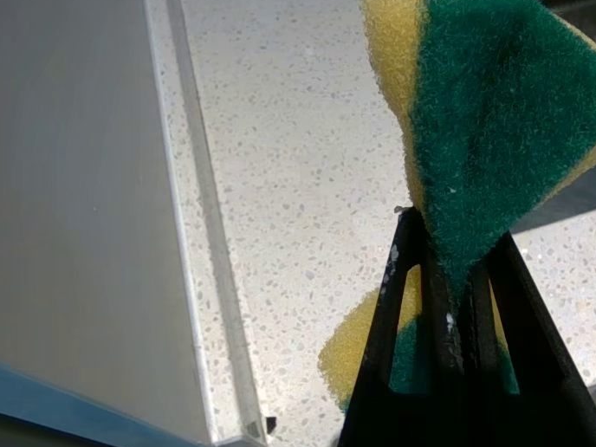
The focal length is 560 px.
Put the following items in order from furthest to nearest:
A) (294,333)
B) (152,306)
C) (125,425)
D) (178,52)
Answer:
(178,52)
(294,333)
(152,306)
(125,425)

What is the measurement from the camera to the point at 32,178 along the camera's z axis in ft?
0.61

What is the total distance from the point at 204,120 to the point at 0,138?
24.6 centimetres

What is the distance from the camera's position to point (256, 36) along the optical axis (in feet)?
1.48

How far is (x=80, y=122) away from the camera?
237mm

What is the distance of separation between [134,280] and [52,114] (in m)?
0.07

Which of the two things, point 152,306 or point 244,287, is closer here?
point 152,306

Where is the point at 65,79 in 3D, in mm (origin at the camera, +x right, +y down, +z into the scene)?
(-88, -55, 236)

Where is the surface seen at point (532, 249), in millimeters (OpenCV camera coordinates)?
(142, 16, 323)

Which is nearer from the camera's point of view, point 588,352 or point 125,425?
point 125,425

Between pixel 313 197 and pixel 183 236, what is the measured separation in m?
0.09

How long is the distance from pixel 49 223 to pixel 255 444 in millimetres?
159

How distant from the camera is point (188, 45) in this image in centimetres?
44.7

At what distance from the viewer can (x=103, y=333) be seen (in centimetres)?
19.6

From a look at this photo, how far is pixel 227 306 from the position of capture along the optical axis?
1.042 ft

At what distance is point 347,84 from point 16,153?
27.5cm

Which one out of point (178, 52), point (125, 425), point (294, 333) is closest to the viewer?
point (125, 425)

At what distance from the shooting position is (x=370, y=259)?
34.6cm

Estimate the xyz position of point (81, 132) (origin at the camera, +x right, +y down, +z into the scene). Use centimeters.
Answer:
(-8.2, -3.5, 23.5)

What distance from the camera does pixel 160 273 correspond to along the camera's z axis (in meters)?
0.27

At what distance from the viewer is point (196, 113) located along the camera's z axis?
15.76 inches

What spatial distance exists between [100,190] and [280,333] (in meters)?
0.14

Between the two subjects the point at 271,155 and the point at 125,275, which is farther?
the point at 271,155
